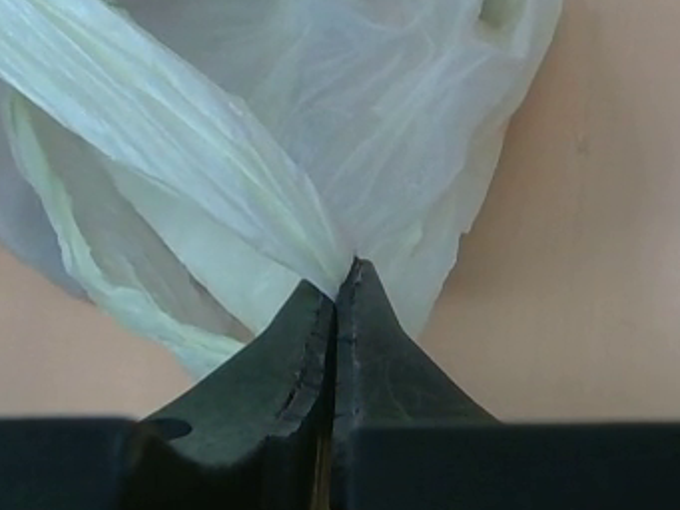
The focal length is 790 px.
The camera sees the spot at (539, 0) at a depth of 33.3 centimeters.
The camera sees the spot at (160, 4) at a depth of 31.9 centimeters.
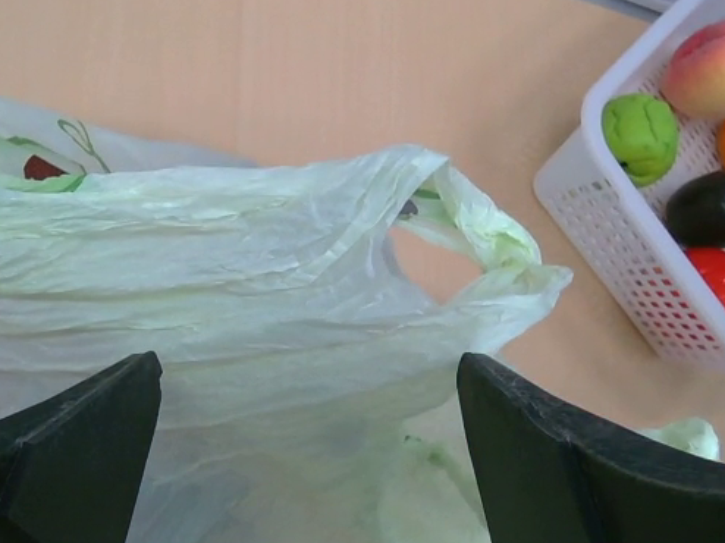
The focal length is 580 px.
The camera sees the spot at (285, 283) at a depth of 19.9 centimeters.
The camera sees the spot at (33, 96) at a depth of 32.6 centimeters.
